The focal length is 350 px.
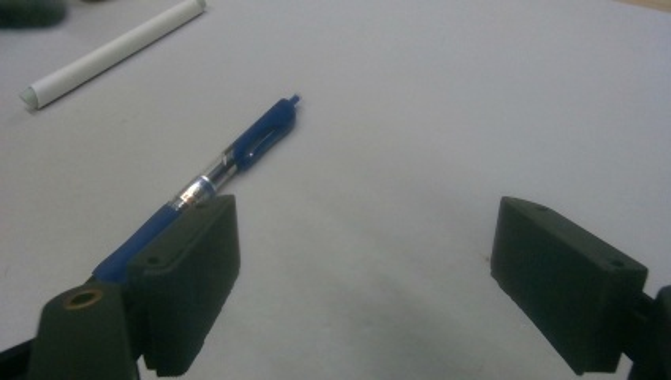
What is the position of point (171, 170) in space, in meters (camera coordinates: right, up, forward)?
(-0.085, 0.010, 0.178)

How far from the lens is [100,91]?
21.9 cm

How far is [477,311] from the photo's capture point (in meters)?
0.132

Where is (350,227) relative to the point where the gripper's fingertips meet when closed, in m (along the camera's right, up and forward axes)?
(-0.002, -0.010, 0.043)

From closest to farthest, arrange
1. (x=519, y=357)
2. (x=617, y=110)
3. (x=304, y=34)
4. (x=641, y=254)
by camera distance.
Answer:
(x=519, y=357), (x=641, y=254), (x=617, y=110), (x=304, y=34)

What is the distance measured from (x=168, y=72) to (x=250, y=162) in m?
0.109

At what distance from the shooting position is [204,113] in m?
0.203

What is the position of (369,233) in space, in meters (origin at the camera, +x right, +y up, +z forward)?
(0.015, -0.019, 0.153)

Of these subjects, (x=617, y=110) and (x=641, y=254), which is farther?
(x=617, y=110)

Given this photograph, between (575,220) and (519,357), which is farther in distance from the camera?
(575,220)

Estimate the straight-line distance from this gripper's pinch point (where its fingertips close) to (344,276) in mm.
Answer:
42

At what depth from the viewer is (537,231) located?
0.260ft

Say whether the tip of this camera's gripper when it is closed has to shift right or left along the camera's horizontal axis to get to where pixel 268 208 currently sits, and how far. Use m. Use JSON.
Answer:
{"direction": "left", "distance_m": 0.040}

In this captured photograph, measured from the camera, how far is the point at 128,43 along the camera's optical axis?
23.8 centimetres

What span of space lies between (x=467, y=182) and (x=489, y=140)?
34 millimetres

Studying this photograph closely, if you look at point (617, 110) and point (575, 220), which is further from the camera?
point (617, 110)

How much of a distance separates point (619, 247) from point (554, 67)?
0.130 m

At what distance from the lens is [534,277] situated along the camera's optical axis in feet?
0.265

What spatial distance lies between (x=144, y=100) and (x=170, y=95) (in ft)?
0.050

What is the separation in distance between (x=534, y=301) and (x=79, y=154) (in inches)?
8.61

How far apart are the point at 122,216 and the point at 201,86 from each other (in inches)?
3.88

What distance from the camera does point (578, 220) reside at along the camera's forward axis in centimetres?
15.4

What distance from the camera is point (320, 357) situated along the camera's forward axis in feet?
0.406

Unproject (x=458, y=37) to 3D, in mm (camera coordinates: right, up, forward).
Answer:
(88, 109, 245)

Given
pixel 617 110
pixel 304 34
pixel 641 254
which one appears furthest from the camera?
pixel 304 34

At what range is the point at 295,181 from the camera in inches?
6.77

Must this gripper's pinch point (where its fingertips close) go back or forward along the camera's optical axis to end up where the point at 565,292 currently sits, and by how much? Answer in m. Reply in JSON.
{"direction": "back", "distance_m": 0.041}
